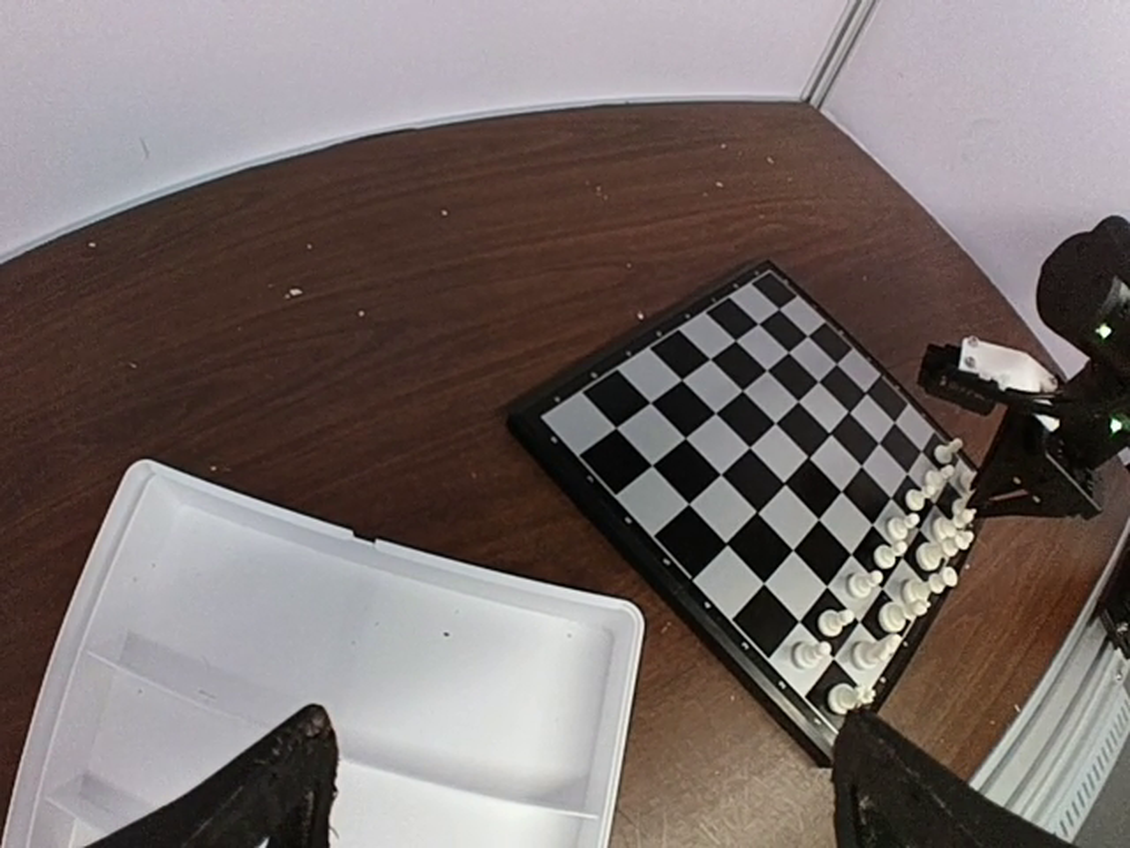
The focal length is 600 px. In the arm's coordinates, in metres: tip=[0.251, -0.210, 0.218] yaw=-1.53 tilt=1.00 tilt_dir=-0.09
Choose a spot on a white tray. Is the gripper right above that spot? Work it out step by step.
White tray: at (472, 688)
Spot straight below the gripper: (502, 764)
Gap right in the image ≈ -0.017 m
Gap up in the image ≈ 0.039 m
Image right, in the arm's axes = (cos(yaw), sin(yaw)) = (cos(-1.53), sin(-1.53)) = (0.041, -0.999)
Image up, in the arm's axes = (-sin(yaw), cos(yaw)) = (0.999, 0.041)
Move = gap right × image right + gap up × image up = -0.017 × (0.041, -0.999) + 0.039 × (0.999, 0.041) = (0.038, 0.019) m
Goal = tip + move = (0.251, -0.210) + (0.038, 0.019) = (0.289, -0.191) m
Distance to move = √(0.038² + 0.019²) = 0.042 m
Lined up (within 0.02 m)? 0.042 ≥ 0.02, so no
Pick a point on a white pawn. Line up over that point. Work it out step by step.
White pawn: at (809, 654)
Spot straight below the gripper: (502, 764)
Gap right in the image ≈ 0.164 m
Gap up in the image ≈ 0.056 m
Image right, in the arm's axes = (cos(yaw), sin(yaw)) = (cos(-1.53), sin(-1.53)) = (0.041, -0.999)
Image up, in the arm's axes = (-sin(yaw), cos(yaw)) = (0.999, 0.041)
Move = gap right × image right + gap up × image up = 0.164 × (0.041, -0.999) + 0.056 × (0.999, 0.041) = (0.063, -0.162) m
Goal = tip + move = (0.251, -0.210) + (0.063, -0.162) = (0.314, -0.372) m
Distance to move = √(0.063² + (-0.162)²) = 0.174 m
Lined up to begin with (within 0.02 m)? 0.174 ≥ 0.02, so no
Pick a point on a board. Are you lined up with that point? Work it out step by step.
Board: at (735, 442)
Spot straight below the gripper: (502, 764)
Gap right in the image ≈ 0.134 m
Gap up in the image ≈ 0.195 m
Image right, in the arm's axes = (cos(yaw), sin(yaw)) = (cos(-1.53), sin(-1.53)) = (0.041, -0.999)
Image up, in the arm's axes = (-sin(yaw), cos(yaw)) = (0.999, 0.041)
Move = gap right × image right + gap up × image up = 0.134 × (0.041, -0.999) + 0.195 × (0.999, 0.041) = (0.200, -0.126) m
Goal = tip + move = (0.251, -0.210) + (0.200, -0.126) = (0.451, -0.336) m
Distance to move = √(0.200² + (-0.126)²) = 0.236 m
Lined up (within 0.02 m)? 0.236 ≥ 0.02, so no
